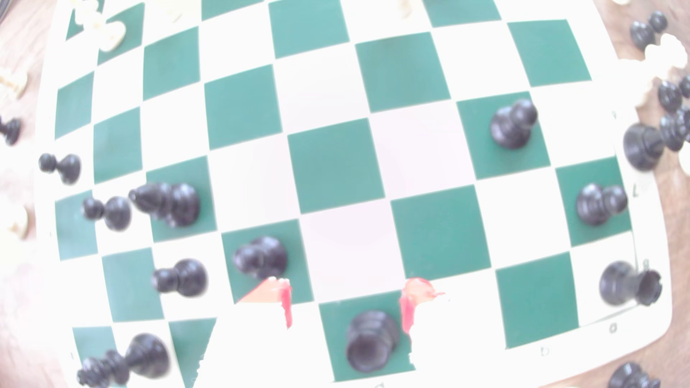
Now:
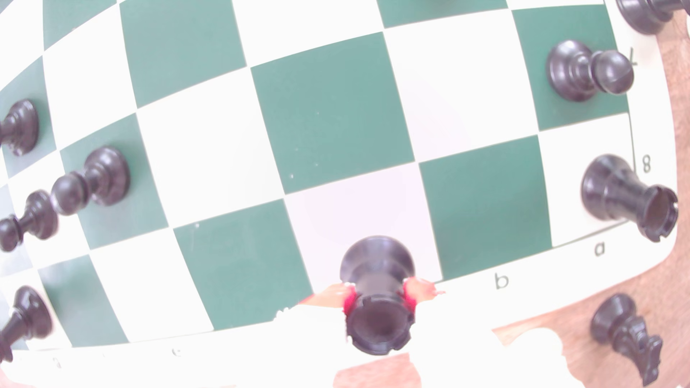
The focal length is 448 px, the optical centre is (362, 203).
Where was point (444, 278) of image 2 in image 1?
[506, 348]
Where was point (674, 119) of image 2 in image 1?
[667, 230]
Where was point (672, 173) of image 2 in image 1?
[667, 271]
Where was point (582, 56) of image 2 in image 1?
[598, 194]
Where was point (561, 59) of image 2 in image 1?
[585, 198]
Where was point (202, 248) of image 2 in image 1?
[339, 320]
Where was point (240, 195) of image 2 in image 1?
[374, 285]
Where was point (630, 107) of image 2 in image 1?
[633, 226]
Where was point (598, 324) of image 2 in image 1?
[613, 385]
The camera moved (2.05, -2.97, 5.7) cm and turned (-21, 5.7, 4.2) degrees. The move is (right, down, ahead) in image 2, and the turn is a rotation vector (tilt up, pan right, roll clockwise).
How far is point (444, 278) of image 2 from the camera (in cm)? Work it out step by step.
Same point in image 1: (506, 348)
Lens distortion: too large to triangulate
Depth ≈ 12.5 cm
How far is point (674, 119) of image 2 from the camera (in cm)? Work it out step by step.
Same point in image 1: (667, 230)
Lens distortion: too large to triangulate
Depth ≈ 11.4 cm
